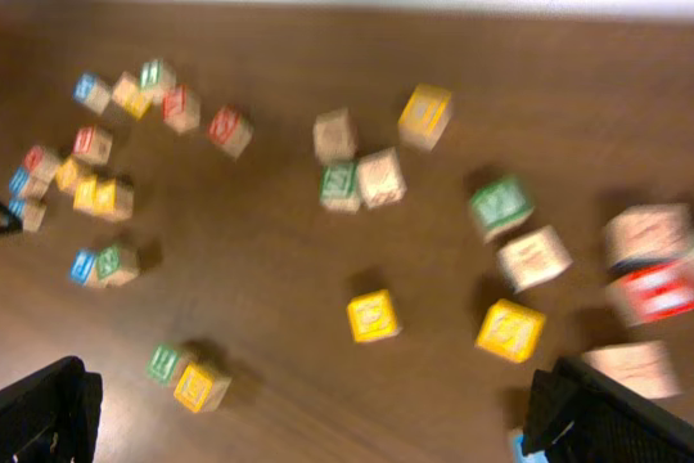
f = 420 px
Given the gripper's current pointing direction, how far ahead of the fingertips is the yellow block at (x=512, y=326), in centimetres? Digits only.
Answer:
16.3
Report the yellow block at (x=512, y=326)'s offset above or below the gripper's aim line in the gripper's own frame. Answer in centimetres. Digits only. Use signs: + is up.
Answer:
-10.8
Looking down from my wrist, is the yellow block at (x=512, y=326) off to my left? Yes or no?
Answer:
No.
